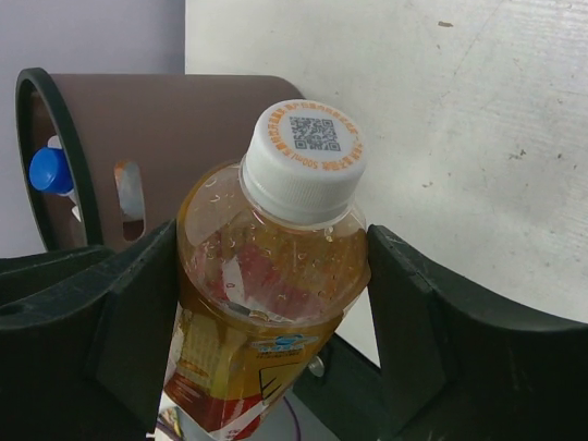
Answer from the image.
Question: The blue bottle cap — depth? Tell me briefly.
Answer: The distance between the lens and the blue bottle cap is 28.4 centimetres.

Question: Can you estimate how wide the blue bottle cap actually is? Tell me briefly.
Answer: To fit around the blue bottle cap, the fingers should spread 2.8 centimetres.

